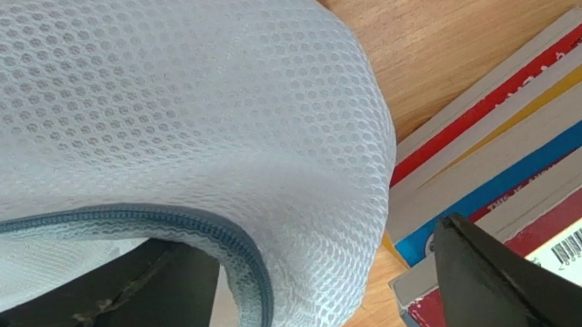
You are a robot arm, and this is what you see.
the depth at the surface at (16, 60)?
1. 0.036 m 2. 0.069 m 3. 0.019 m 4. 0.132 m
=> 4
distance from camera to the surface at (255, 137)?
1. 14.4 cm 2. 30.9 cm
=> 1
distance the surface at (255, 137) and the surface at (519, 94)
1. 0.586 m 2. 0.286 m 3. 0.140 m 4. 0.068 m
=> 3
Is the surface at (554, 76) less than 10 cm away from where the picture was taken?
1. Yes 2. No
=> 2
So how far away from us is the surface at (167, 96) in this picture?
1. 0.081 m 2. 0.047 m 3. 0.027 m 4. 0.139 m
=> 4
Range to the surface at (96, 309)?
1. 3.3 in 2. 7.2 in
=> 1
